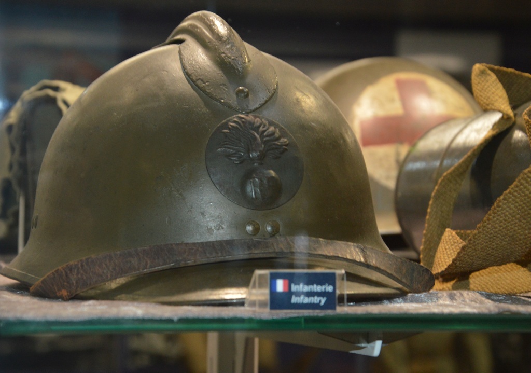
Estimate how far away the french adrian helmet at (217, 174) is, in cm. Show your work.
Edges: (0, 271), (429, 271)
True span ≈ 22.5 cm
Apparent span = 429 − 0 = 429 px
Focal length ≈ 1220 px
Depth = focal length × true span ÷ apparent span = 1220 × 22.5 ÷ 429 = 64.0 cm
